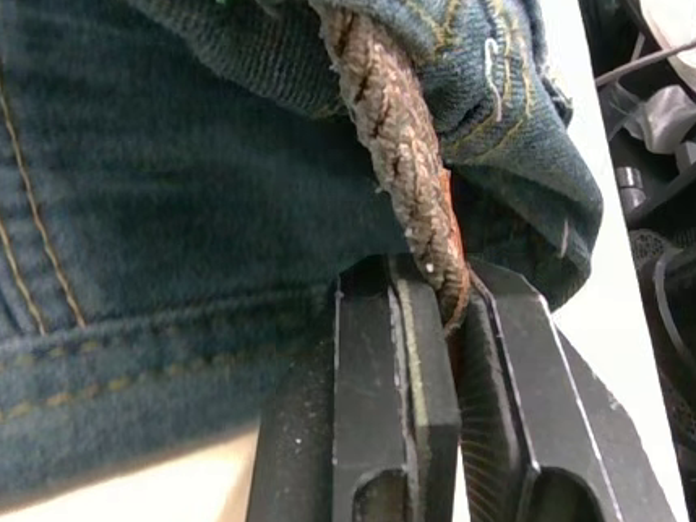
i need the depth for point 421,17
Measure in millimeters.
71 millimeters

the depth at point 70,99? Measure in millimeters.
95 millimeters

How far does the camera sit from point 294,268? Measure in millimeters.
104 millimeters

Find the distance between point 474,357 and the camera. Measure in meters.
0.071 meters

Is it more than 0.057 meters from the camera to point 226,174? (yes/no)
yes

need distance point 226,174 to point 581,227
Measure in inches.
2.7 inches

